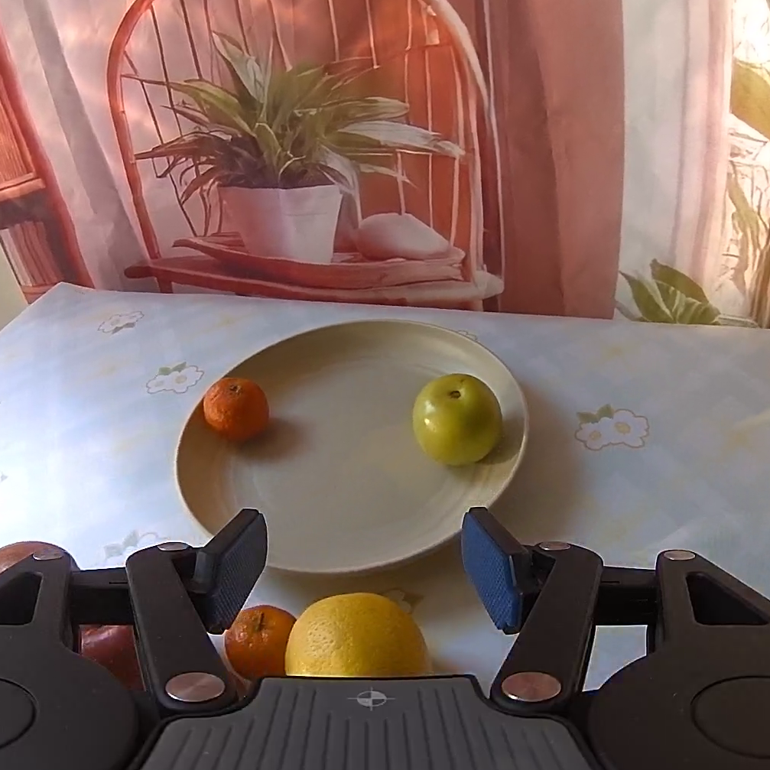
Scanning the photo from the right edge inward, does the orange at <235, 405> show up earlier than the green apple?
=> no
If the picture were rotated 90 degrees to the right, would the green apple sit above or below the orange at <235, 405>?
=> below
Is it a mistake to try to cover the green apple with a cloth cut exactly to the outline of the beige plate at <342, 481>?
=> no
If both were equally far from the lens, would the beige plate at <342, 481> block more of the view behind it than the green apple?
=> yes
